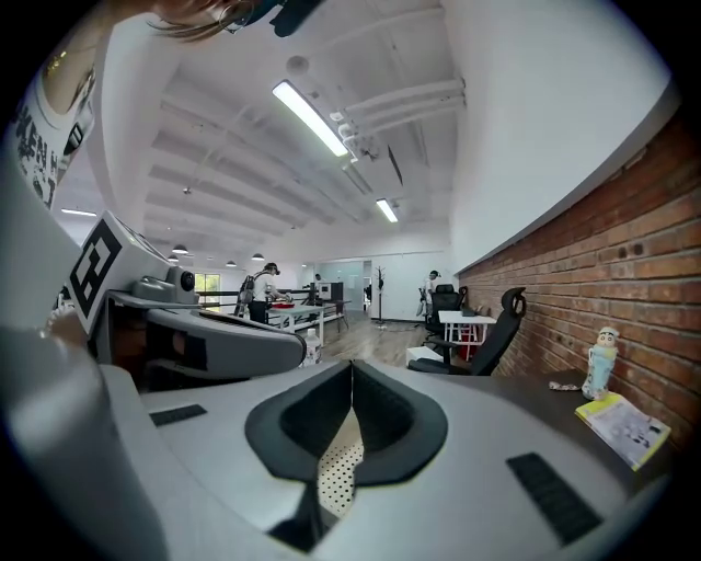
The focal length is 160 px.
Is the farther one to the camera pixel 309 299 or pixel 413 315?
pixel 309 299

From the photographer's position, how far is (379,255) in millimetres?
5219

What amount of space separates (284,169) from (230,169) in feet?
3.974

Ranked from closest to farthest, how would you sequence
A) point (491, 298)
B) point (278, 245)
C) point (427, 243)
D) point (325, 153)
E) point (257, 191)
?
point (491, 298), point (325, 153), point (257, 191), point (427, 243), point (278, 245)

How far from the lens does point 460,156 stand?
1.697 metres

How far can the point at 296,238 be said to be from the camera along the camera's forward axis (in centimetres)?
627.9

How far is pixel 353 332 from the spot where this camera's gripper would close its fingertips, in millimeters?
3999

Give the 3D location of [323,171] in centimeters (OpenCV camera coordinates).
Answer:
(-60.9, -223.3, 304.8)

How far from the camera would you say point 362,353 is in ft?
8.690

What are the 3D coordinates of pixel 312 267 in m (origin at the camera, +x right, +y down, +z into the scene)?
(-1.405, -0.393, 5.651)

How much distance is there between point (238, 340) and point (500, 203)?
5.056 ft

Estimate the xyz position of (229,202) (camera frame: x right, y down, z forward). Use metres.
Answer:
(-3.508, -2.189, 3.808)

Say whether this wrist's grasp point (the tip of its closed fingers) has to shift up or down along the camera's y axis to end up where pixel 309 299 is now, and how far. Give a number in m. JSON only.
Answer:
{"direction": "down", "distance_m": 0.616}

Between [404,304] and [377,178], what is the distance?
11.610 feet

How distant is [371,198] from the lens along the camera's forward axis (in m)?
4.139

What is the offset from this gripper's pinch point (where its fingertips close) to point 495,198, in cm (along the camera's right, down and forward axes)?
(111.9, -68.0, 87.1)

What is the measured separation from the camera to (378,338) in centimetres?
344.0

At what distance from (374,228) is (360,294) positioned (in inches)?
88.54

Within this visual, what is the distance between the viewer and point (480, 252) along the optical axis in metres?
1.573

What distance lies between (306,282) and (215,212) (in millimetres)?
3739

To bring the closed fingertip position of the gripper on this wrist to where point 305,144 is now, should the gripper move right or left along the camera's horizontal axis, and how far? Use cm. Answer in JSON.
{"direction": "left", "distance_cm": 79.7}

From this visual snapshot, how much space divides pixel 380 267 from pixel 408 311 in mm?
1591

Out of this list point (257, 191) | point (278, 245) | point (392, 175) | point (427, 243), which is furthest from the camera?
point (278, 245)

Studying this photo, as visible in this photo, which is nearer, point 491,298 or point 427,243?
point 491,298

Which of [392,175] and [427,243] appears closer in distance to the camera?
[392,175]

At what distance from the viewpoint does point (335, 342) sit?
3.232 m

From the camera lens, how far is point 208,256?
472.6 centimetres
